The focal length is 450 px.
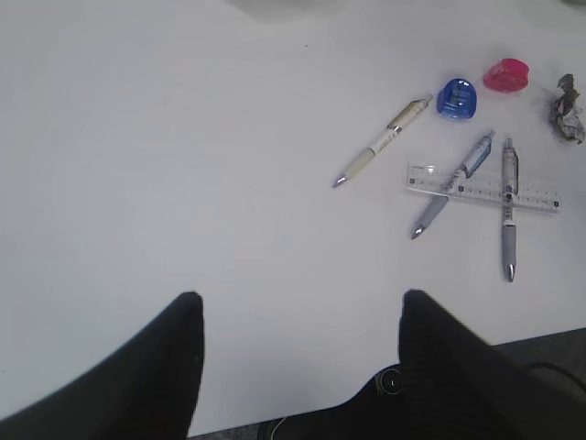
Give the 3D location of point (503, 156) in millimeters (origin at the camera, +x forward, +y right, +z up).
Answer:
(476, 220, 52)

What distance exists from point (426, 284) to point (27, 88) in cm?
42.9

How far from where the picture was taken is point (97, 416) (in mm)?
67

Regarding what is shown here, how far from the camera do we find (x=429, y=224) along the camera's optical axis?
17.44 inches

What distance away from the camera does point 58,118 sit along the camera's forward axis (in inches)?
17.15

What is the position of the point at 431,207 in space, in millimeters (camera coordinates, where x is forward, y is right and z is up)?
(450, 138, -2)

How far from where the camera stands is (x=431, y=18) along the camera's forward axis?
0.509 m

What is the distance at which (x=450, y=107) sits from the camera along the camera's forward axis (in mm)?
470

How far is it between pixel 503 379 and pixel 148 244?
14.89 inches

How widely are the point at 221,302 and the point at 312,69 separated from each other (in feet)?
0.843

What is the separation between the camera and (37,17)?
1.506 ft

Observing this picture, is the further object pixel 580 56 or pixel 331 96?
pixel 580 56

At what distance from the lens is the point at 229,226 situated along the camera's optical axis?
1.401 ft

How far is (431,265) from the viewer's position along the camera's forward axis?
440mm

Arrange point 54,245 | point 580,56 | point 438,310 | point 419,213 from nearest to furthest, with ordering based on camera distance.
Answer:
point 438,310
point 54,245
point 419,213
point 580,56

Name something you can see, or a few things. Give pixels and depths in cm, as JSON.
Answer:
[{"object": "ruler", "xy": [484, 190], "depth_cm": 45.9}, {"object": "pens", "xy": [473, 159], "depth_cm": 46.4}]

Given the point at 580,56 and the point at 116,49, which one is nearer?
the point at 116,49

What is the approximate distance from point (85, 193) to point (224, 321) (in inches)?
6.89
